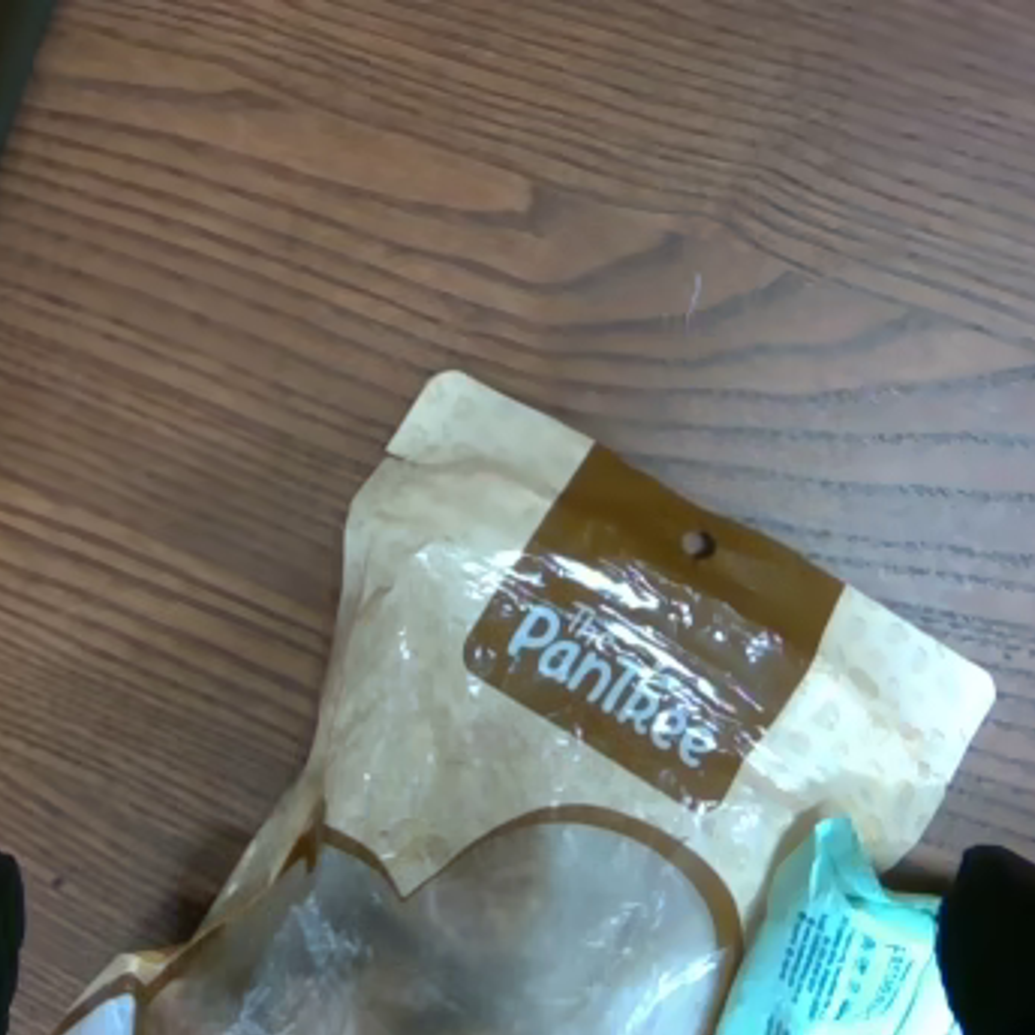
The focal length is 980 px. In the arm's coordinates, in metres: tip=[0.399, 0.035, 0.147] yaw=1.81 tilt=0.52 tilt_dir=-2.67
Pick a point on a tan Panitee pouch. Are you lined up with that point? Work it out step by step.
Tan Panitee pouch: pixel (624, 693)
Spot straight below the gripper: (540, 717)
Error right in the image ≈ 0.019 m
Error up in the image ≈ 0.006 m
Image right, in the arm's axes = (cos(yaw), sin(yaw)) = (cos(1.81), sin(1.81)) = (-0.237, 0.972)
Image up, in the arm's axes = (-sin(yaw), cos(yaw)) = (-0.972, -0.237)
Move = error right · image right + error up · image up = 0.019 · (-0.237, 0.972) + 0.006 · (-0.972, -0.237) = (-0.010, 0.017) m
Target = tip + move = (0.399, 0.035) + (-0.010, 0.017) = (0.389, 0.052) m
Distance to move = √((-0.010)² + 0.017²) = 0.01972 m
Lined up (within 0.02 m)? 0.01972 < 0.02, so yes
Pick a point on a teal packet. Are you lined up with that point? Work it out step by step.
Teal packet: pixel (837, 1018)
Spot straight below the gripper: (540, 717)
Error right in the image ≈ 0.063 m
Error up in the image ≈ -0.061 m
Image right, in the arm's axes = (cos(yaw), sin(yaw)) = (cos(1.81), sin(1.81)) = (-0.237, 0.972)
Image up, in the arm's axes = (-sin(yaw), cos(yaw)) = (-0.972, -0.237)
Move = error right · image right + error up · image up = 0.063 · (-0.237, 0.972) + (-0.061) · (-0.972, -0.237) = (0.044, 0.076) m
Target = tip + move = (0.399, 0.035) + (0.044, 0.076) = (0.443, 0.111) m
Distance to move = √(0.044² + 0.076²) = 0.088 m
Lined up (within 0.02 m)? 0.088 ≥ 0.02, so no
